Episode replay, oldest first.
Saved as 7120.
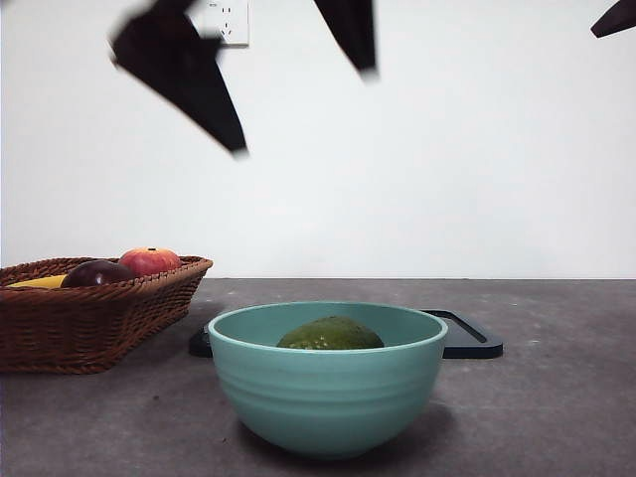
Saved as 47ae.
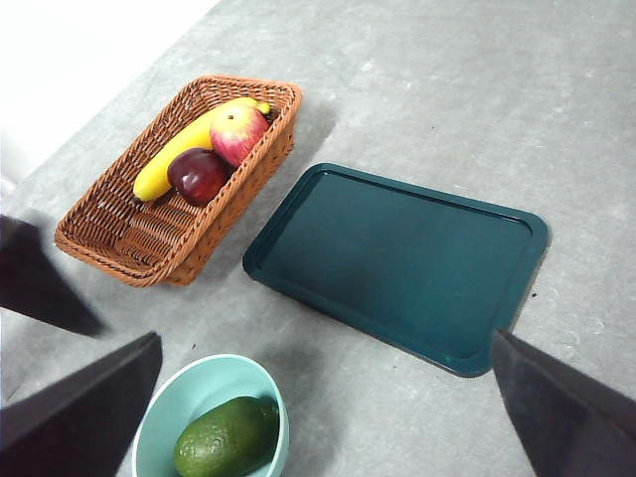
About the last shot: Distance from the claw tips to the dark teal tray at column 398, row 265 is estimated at 30.6 cm.
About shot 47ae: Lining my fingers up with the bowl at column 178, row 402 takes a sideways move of 11.9 cm to the left.
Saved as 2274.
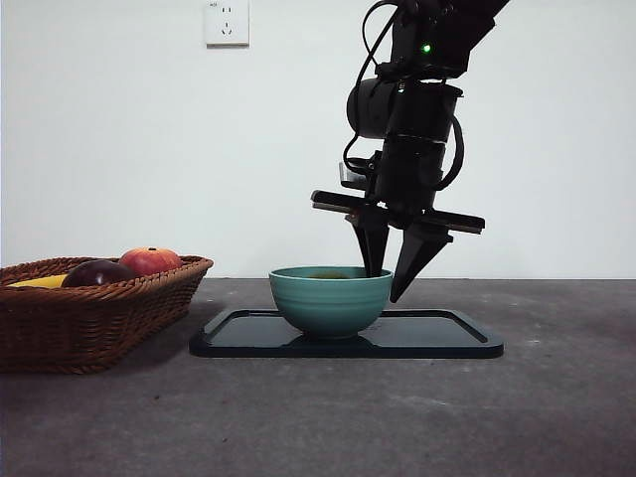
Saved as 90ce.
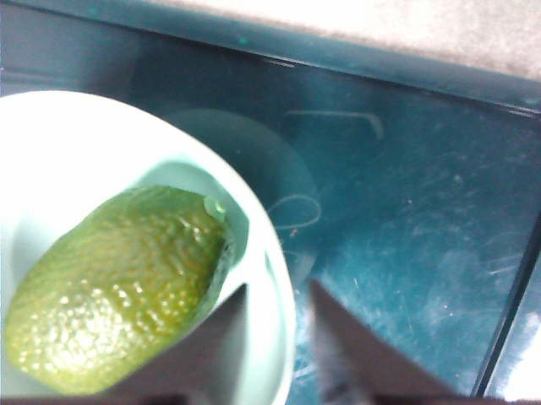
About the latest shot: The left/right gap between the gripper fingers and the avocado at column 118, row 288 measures 4.2 cm to the left.
